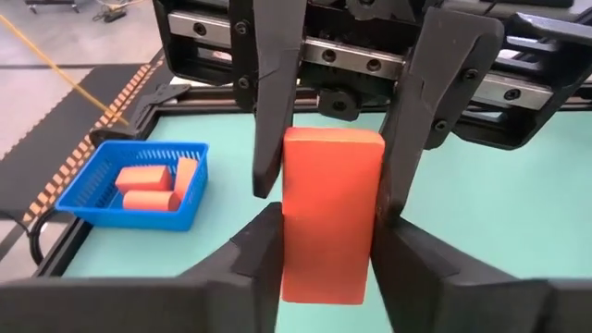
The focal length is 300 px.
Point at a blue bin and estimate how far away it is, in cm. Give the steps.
Location: (91, 199)
Opposite edges: (74, 180), (205, 187)
Apparent size = √((205 - 74)² + (187 - 180)²) = 131 px
Actual size ≈ 15.7 cm
Depth = focal length × actual size / apparent size = 300 × 15.7 / 131 = 36.0 cm
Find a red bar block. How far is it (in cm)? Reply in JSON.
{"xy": [331, 155], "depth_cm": 10.1}
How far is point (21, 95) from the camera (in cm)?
230.3
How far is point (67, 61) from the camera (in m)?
2.653
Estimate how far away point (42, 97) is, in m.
2.266
